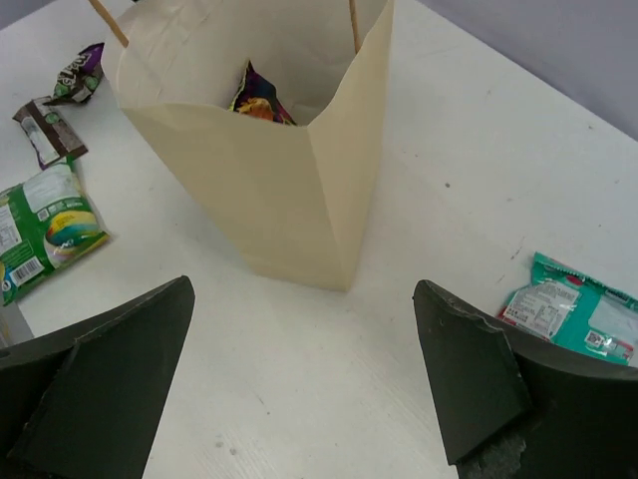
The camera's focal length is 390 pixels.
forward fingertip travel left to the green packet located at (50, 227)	0.221 meters
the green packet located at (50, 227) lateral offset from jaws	Left: 0.313 meters
